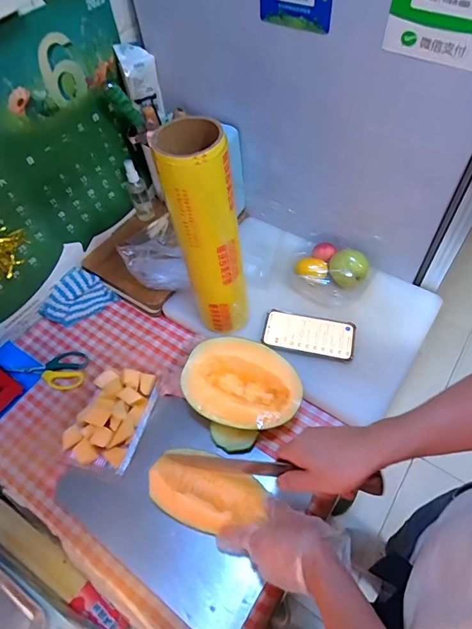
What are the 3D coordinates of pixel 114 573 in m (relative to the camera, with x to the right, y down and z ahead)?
(-0.170, 0.363, 0.562)

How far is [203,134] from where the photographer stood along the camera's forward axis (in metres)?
0.489

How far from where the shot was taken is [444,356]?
170.7 cm

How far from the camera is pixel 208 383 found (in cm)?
63.5

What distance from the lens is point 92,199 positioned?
0.832 m

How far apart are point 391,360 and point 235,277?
0.311 m

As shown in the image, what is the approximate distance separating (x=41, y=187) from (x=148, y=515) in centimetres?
59.3

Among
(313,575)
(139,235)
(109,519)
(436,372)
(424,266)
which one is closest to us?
(313,575)

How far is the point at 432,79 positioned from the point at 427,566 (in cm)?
58.0

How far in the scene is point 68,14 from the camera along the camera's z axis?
645 millimetres

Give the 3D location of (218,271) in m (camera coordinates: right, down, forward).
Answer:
(-0.026, -0.064, 0.604)

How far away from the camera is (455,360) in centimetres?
170.9

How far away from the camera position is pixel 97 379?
71.6 centimetres

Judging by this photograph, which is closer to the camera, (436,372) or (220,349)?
(220,349)

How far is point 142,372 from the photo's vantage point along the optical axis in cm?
71.9

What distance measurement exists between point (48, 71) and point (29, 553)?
837 millimetres

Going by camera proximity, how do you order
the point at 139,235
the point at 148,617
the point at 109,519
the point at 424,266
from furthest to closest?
1. the point at 139,235
2. the point at 424,266
3. the point at 109,519
4. the point at 148,617

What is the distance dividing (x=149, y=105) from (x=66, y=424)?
2.062ft

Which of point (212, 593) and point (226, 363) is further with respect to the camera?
point (226, 363)

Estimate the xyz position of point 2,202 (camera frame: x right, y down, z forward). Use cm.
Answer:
(-40.1, -19.2, 68.9)

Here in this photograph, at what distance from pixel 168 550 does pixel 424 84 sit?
2.441 feet

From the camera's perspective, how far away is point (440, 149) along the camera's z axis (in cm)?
63.0

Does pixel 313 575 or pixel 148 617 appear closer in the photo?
pixel 313 575
